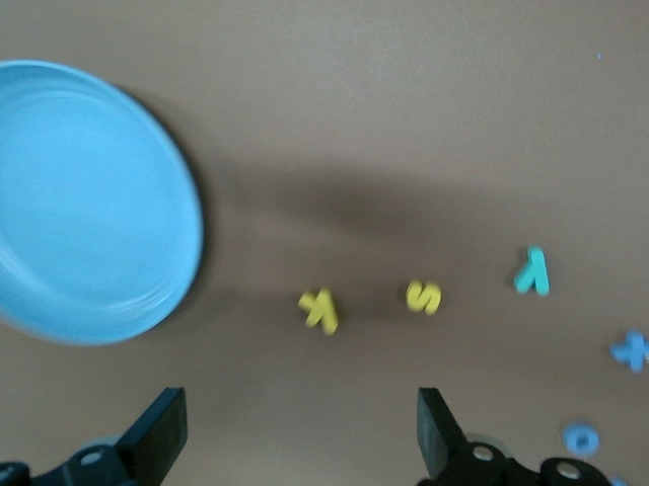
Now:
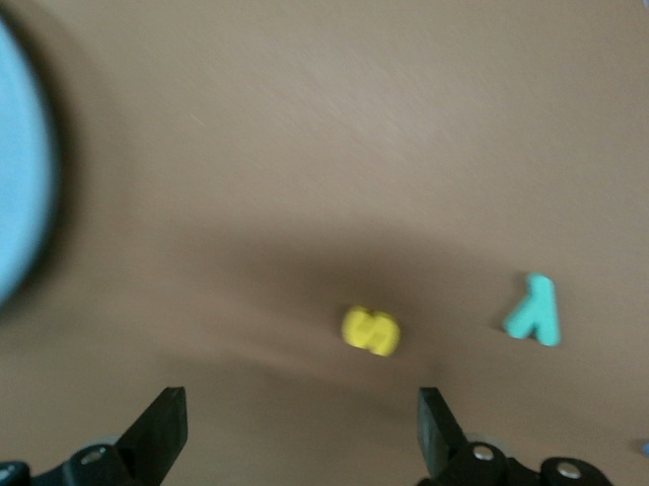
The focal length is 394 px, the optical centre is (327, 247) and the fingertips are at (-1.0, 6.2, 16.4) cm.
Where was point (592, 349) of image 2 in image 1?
[573, 294]
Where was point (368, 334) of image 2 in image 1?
[419, 299]
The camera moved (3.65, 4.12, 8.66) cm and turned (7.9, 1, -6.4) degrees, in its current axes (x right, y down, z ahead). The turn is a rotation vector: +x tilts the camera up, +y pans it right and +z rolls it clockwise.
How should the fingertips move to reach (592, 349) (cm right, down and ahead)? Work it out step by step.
Same point in image 1: (573, 294)
Lens distortion: small
With the camera's turn undone = (573, 294) rotated by (-7.9, -1, 6.4) degrees = (561, 377)
Shift in x = 561 - 592 = -31 px
Pixels from centre = 561 - 327 = 234 px
Depth = (focal length × move right - pixels from centre × move ahead) / shift = (394 × 3.65 - 234 × 8.66) / (-31) = (1438.1 - 2026.44) / (-31) = -588.34 / (-31) = 19.0 cm
Right of the camera = (x - centre x) × depth / focal length = (592 - 327) × 19.0 / 394 = 12.8 cm
Down from the camera = (y - centre y) × depth / focal length = (349 - 247) × 19.0 / 394 = 4.9 cm
Offset = (right, down, depth) - fingertips = (12.8, 4.9, 19.0) - (-1.0, 6.2, 16.4) = (13.8, -1.3, 2.6) cm
Would closing now pinch that exact spot? no
